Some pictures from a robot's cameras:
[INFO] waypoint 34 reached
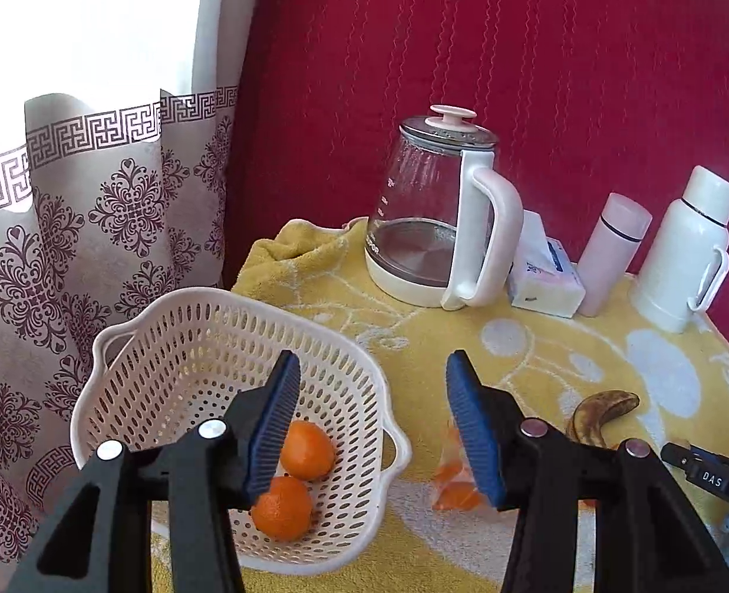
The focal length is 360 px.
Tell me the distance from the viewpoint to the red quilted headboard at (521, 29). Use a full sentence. Looking through the camera, the red quilted headboard at (521, 29) is about 62.1cm away.
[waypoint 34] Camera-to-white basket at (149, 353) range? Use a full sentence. From the lens, the white basket at (149, 353) is about 20.3cm away.
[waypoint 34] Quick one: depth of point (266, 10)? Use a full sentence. The camera's distance to point (266, 10) comes out to 65.3cm.
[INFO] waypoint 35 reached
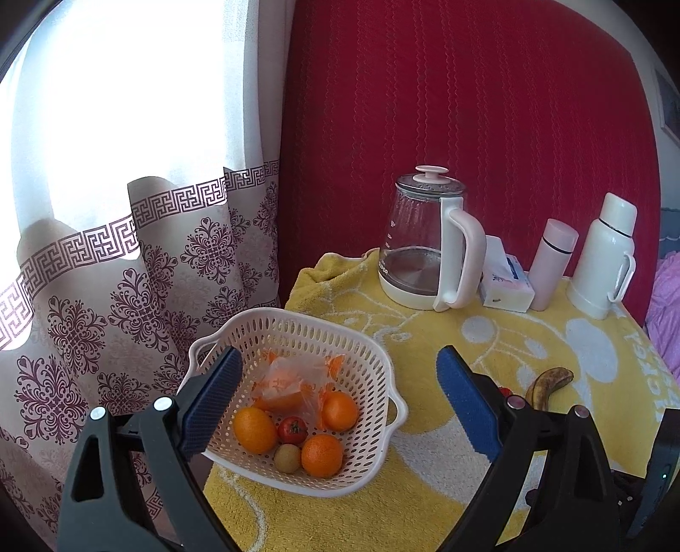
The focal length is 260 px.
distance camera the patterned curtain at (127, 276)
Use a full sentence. In this image, the depth of the patterned curtain at (127, 276) is roughly 27.5cm.
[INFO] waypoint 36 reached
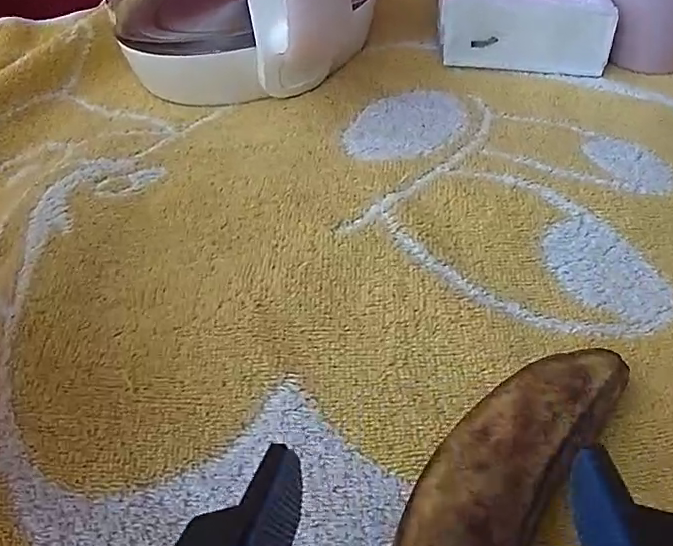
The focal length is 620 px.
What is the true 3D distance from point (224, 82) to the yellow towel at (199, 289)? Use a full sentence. The distance from point (224, 82) to the yellow towel at (199, 289) is 13.7cm.
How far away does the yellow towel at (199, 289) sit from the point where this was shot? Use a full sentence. Looking through the camera, the yellow towel at (199, 289) is about 20.3cm away.
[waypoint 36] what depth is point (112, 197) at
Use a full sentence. The estimated depth of point (112, 197) from the camera is 24.1cm.
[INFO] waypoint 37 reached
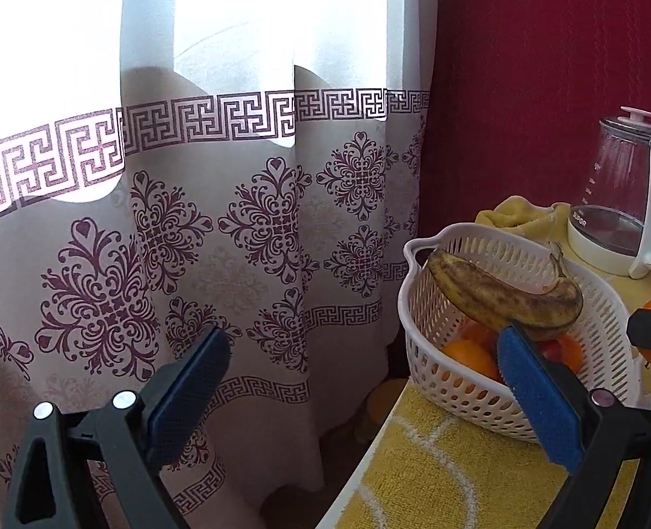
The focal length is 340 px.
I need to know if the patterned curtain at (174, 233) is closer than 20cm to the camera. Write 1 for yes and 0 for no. 0
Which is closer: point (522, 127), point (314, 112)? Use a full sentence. When point (522, 127) and point (314, 112) are compared by distance to the camera, the closer is point (314, 112).
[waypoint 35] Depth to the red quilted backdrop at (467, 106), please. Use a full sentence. The red quilted backdrop at (467, 106) has a depth from the camera of 62.9cm.
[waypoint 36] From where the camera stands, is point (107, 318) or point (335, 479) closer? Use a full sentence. The nearer to the camera, of point (107, 318) and point (335, 479), is point (335, 479).
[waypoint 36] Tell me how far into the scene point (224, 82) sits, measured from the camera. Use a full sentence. Judging by eye, point (224, 82) is 29.6cm from the camera.
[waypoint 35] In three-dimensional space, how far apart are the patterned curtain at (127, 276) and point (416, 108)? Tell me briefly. Straight-line distance, the patterned curtain at (127, 276) to point (416, 108): 85.4cm.
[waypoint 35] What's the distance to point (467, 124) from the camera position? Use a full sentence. Point (467, 124) is at a depth of 64.8cm.
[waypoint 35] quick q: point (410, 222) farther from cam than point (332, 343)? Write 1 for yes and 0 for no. 1
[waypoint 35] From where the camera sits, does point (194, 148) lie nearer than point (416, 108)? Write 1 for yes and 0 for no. 1
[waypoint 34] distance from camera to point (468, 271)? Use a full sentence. Seen from the camera, point (468, 271) lies at a depth of 35.6cm.
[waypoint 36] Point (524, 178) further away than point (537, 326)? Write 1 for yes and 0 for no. 1
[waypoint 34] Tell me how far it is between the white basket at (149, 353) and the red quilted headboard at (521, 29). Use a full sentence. The distance from the white basket at (149, 353) to the red quilted headboard at (521, 29) is 92.7cm.
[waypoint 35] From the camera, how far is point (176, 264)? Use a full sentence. Along the camera's viewing axis, point (176, 264) is 47.0cm out.
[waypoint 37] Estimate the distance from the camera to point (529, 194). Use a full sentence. The image puts point (529, 194) at a depth of 72.4cm.
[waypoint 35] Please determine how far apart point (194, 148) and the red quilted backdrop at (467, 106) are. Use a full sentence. The actual distance between point (194, 148) and the red quilted backdrop at (467, 106) is close to 78.8cm.
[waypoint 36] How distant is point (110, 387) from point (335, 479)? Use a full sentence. The direct distance between point (335, 479) and point (110, 387) works out to 7.5cm.
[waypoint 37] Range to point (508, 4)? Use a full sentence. The camera depth at point (508, 4) is 59.3cm.
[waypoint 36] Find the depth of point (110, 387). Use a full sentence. The z-distance from the camera to point (110, 387) is 17.8cm.
